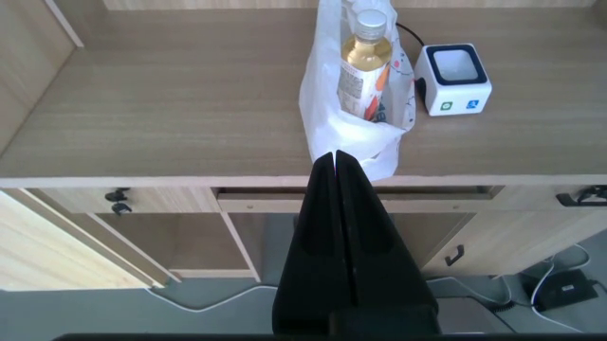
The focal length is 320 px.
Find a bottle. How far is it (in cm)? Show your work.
Position in the image: (367, 47)
Endpoints: (342, 61), (389, 67)
Apparent span = √((389 − 342)² + (67 − 61)²) = 47 px
Physical span ≈ 6.7 cm
Distance from the camera = focal length × physical span / apparent span = 320 × 6.7 / 47 = 45.6 cm
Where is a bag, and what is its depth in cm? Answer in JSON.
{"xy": [367, 138], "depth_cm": 38.9}
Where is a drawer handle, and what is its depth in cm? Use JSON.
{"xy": [450, 260], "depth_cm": 84.3}
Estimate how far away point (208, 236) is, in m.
1.114
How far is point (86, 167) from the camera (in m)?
0.501
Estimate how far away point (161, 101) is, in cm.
58.3
